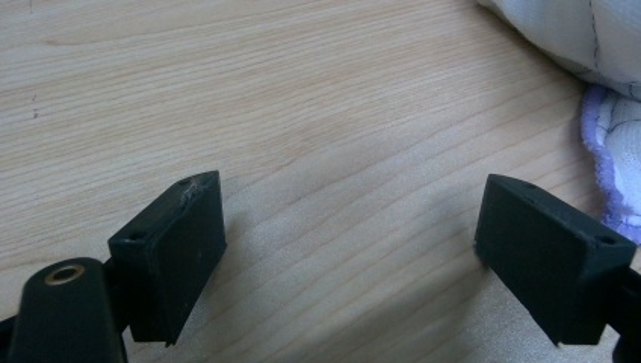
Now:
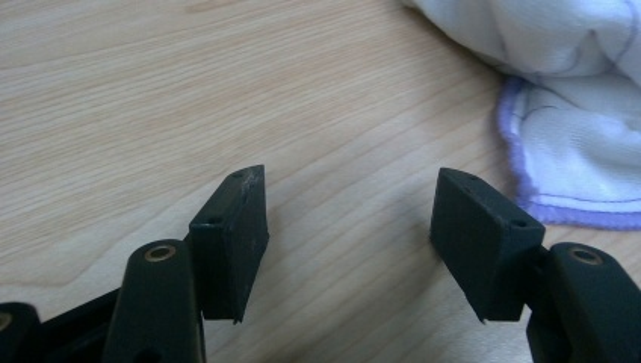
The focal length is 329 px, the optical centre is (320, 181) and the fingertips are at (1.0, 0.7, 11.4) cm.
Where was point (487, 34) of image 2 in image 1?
[580, 37]
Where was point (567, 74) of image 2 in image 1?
out of view
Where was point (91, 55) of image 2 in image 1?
[157, 35]
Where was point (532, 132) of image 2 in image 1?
[622, 146]
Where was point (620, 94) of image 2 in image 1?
out of view
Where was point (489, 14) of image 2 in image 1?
[588, 16]
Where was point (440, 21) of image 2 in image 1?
[519, 22]
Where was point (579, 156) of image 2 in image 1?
out of view
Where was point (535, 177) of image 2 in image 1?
[625, 195]
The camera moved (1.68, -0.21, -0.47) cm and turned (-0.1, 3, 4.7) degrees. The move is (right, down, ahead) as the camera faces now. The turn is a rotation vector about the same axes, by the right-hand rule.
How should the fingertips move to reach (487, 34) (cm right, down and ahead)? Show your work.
In image 1: (580, 37)
Lens distortion: small
Corrected for the turn = (580, 37) rotated by (0.1, -3, -4.7) degrees = (541, 22)
Disparity in x = 541 − 487 = 54 px
Pixels from centre = 541 − 320 = 221 px
Depth = (focal length × move right − pixels from centre × move ahead) / disparity = (329 × 1.68 − 221 × (-0.47)) / 54 = (552.72 − (-103.87)) / 54 = 656.59 / 54 = 12.2 cm
Right of the camera = (x − centre x) × depth / focal length = (487 − 320) × 12.2 / 329 = 6.2 cm
Down from the camera = (y − centre y) × depth / focal length = (34 − 181) × 12.2 / 329 = -5.5 cm
Offset = (right, down, depth) − fingertips = (6.2, -5.5, 12.2) − (1.0, 0.7, 11.4) = (5.2, -6.2, 0.8) cm
Between the fingers? no
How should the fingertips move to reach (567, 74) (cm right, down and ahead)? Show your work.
In image 1: out of view, so can't triangulate
Depth ≈ 12.2 cm
Right of the camera = (x − centre x) × depth / focal length = (567 − 320) × 12.2 / 329 = 9.2 cm
Down from the camera = (y − centre y) × depth / focal length = (74 − 181) × 12.2 / 329 = -4.0 cm
Offset = (right, down, depth) − fingertips = (9.2, -4.0, 12.2) − (1.0, 0.7, 11.4) = (8.2, -4.7, 0.8) cm
Between the fingers? no
